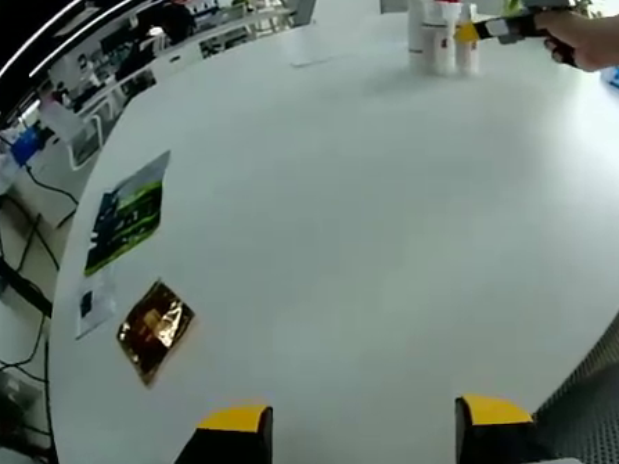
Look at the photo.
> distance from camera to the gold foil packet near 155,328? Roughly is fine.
0.18 m
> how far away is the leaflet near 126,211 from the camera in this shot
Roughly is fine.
0.29 m
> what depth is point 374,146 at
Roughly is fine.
0.26 m
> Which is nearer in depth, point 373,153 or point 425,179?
point 425,179
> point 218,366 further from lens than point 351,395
yes
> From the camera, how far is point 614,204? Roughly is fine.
0.16 m
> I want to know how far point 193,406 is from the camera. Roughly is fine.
0.14 m
